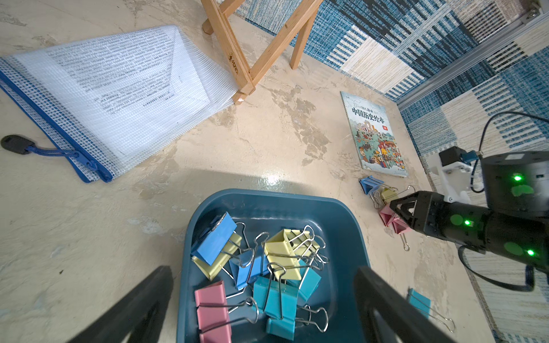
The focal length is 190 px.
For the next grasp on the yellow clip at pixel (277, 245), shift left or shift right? Right.
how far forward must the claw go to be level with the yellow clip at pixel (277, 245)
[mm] 104 millimetres.
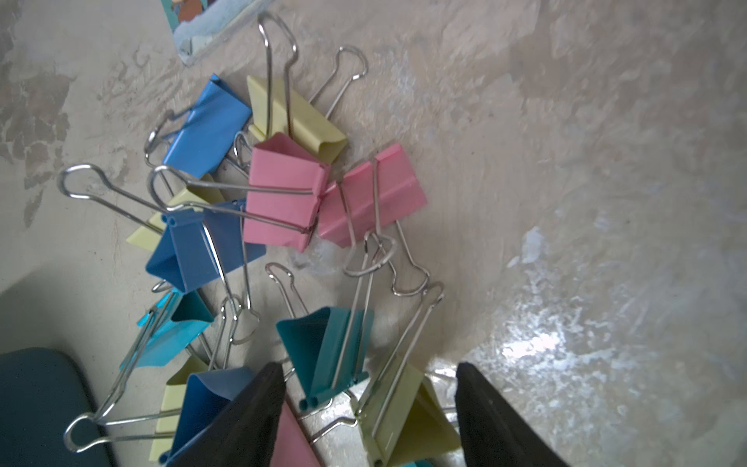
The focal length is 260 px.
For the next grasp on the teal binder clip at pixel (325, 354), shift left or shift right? Left.
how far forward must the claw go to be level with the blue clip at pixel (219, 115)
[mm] 97 millimetres.
